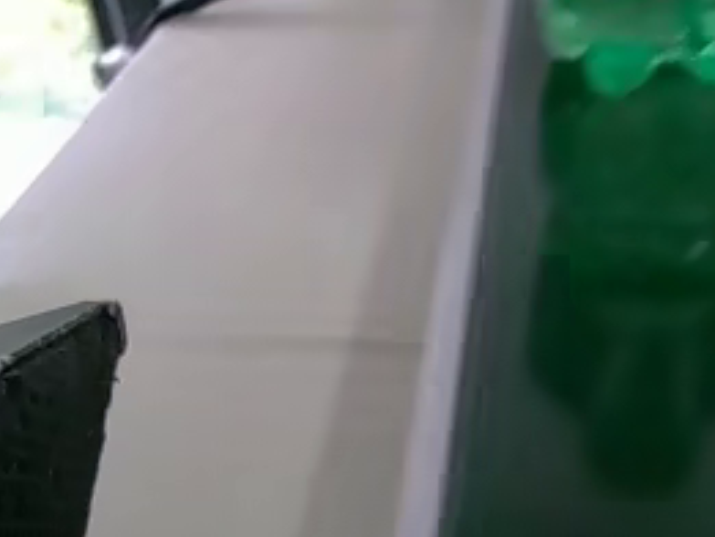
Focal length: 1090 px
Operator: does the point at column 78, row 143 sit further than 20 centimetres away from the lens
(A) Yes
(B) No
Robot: (A) Yes
